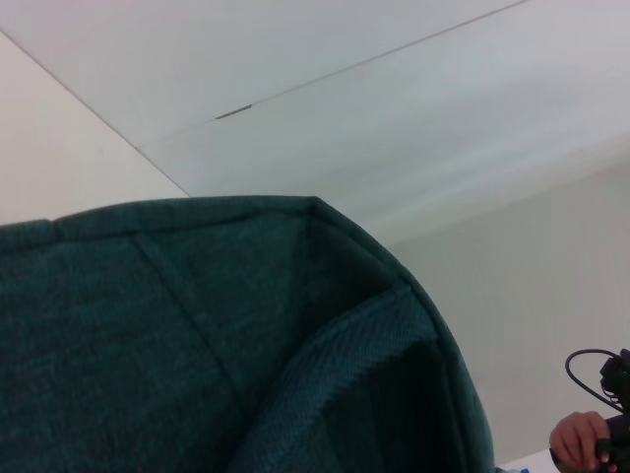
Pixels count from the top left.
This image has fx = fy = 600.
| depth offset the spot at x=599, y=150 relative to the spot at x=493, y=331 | -0.27 m |
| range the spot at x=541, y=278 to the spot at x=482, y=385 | 0.31 m |
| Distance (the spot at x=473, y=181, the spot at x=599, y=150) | 0.28 m |
